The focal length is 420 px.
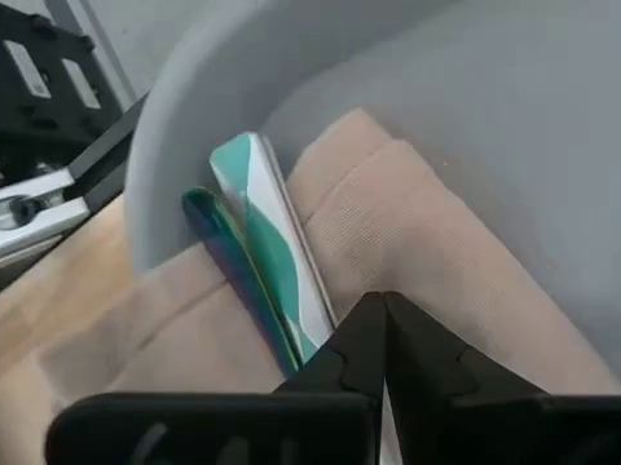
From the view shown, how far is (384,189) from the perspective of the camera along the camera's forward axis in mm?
107

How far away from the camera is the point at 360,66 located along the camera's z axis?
107 mm

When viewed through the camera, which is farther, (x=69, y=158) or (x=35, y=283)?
(x=69, y=158)

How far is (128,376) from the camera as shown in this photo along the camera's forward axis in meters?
0.130

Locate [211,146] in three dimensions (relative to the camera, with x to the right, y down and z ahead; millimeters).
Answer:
(-28, -25, 124)

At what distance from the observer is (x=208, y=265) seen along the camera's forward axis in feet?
0.418

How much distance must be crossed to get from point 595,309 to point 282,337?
7.8 cm

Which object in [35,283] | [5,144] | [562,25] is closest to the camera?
[562,25]

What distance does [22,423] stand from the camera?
0.591ft

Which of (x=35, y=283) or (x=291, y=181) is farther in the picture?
(x=35, y=283)

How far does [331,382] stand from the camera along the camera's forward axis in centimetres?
6.1

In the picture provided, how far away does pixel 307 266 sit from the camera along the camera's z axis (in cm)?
11.2

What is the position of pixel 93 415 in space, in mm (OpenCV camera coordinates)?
(-18, 16, 37)

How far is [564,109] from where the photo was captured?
0.094m

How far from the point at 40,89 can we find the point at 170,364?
26.5 cm

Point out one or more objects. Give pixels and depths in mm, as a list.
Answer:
- beige napkin [431,246]: 103 mm

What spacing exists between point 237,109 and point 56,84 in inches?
10.66

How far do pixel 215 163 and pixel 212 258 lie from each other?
28 millimetres
